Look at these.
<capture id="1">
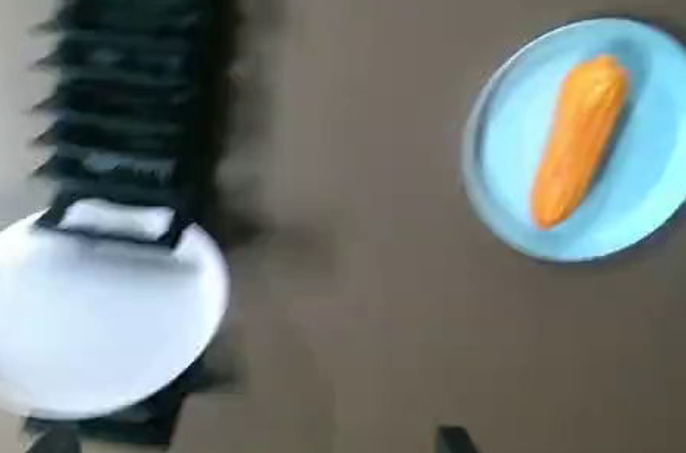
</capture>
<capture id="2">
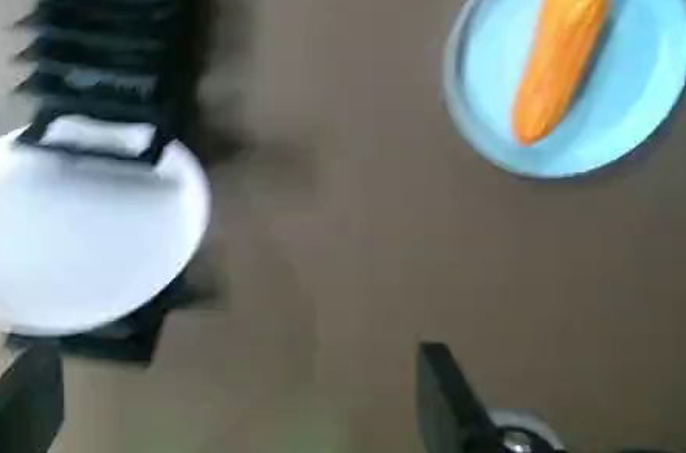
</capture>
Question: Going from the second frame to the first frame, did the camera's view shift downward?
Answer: No

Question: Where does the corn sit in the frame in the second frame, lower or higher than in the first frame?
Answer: Higher

